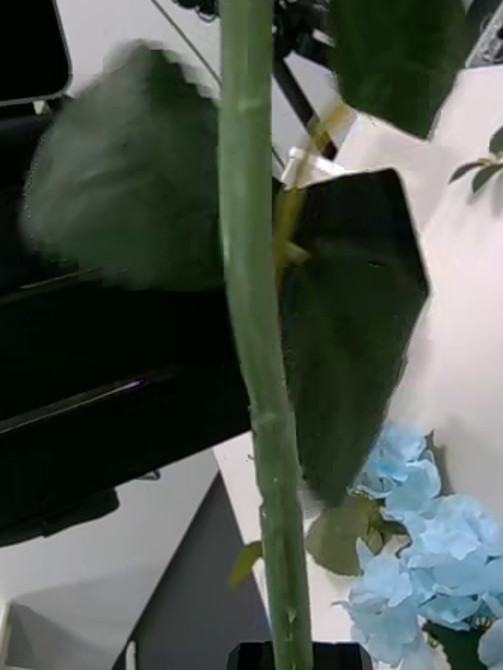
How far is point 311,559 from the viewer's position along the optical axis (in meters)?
0.681

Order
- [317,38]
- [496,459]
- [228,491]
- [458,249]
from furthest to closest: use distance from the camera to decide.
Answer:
[317,38]
[228,491]
[458,249]
[496,459]

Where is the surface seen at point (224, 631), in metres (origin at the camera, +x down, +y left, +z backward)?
(1.223, 0.113, -2.386)

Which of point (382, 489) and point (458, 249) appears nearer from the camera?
point (382, 489)

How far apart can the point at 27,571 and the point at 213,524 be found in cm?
92.5

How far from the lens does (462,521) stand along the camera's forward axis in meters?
0.425

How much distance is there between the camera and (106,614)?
3121 mm

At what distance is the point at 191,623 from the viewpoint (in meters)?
2.679

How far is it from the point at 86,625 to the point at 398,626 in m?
3.192

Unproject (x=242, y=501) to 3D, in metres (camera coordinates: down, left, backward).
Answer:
(0.259, 0.014, -0.910)

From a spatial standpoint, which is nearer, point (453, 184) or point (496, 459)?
point (496, 459)

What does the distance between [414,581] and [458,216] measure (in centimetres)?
44.7

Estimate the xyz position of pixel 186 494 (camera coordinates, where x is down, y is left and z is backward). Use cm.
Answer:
(80.6, 32.6, -298.4)

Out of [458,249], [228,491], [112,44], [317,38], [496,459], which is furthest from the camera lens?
[112,44]

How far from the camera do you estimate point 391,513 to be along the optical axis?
48.7cm

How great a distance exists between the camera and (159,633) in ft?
9.753

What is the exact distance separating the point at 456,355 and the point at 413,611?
11.40 inches

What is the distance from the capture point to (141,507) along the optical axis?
2933 millimetres

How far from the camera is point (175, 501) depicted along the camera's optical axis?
2.981m

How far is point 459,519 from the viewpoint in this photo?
16.78 inches

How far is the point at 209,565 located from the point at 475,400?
2.465 meters

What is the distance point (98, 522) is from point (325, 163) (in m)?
2.537

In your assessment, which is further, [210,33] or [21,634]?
[21,634]
